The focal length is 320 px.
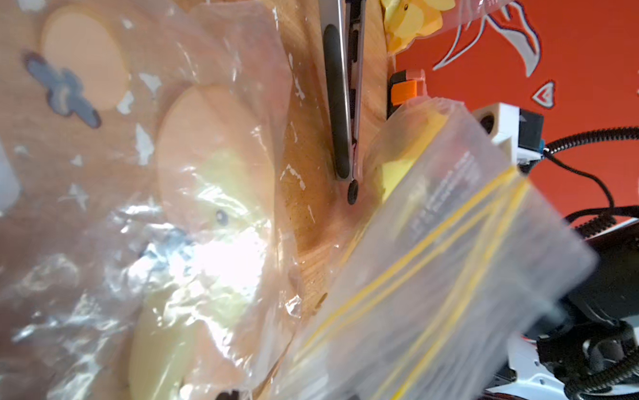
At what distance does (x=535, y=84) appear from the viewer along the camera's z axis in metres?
0.65

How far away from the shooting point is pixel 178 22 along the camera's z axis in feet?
0.44

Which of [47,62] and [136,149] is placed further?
[136,149]

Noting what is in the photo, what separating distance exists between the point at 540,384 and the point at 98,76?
0.40 metres

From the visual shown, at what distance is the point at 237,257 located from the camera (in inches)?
6.48

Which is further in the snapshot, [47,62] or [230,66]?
[230,66]

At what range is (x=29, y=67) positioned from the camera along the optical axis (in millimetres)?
83

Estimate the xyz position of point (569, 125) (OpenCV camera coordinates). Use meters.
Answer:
(0.446, -0.123, 0.635)

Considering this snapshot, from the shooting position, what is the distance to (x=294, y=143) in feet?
0.77

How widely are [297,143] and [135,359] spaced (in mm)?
170

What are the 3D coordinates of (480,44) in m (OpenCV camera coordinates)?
(0.309, -0.279, 0.683)

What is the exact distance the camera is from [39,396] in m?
0.08

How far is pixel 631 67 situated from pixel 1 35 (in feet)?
2.65

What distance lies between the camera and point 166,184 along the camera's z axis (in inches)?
4.86

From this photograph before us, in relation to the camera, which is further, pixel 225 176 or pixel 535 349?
pixel 535 349

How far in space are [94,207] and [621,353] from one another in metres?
0.34

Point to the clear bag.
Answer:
(447, 255)

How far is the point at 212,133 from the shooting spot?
151mm
